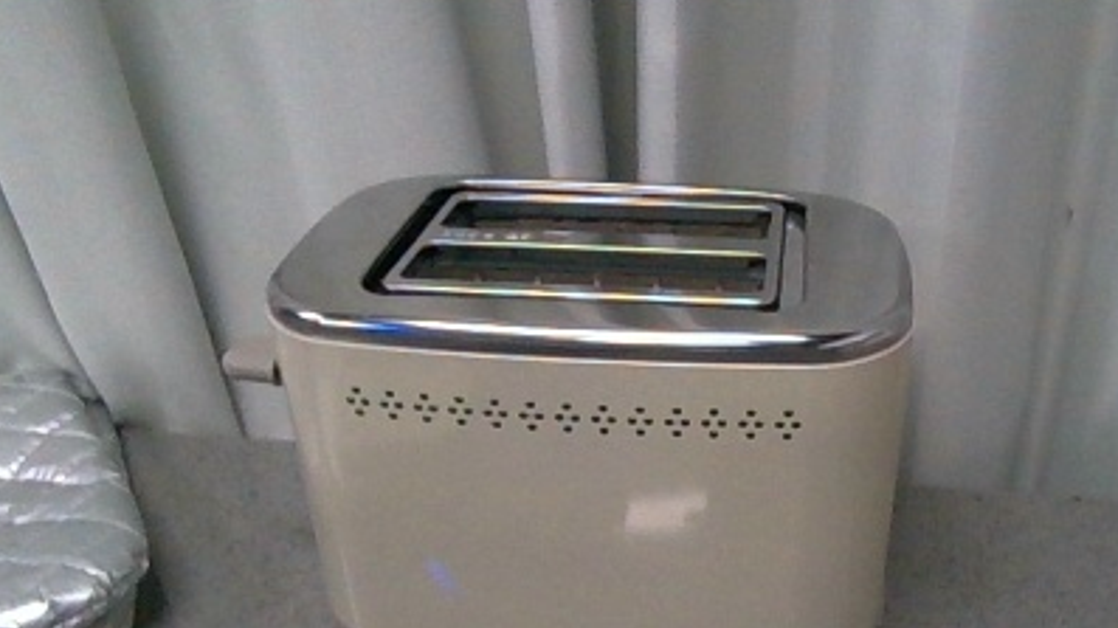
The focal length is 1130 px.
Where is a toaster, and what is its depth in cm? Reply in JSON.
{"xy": [601, 409], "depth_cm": 41.0}
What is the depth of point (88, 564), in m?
0.501
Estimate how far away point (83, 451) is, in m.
0.607
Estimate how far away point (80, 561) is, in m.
0.502
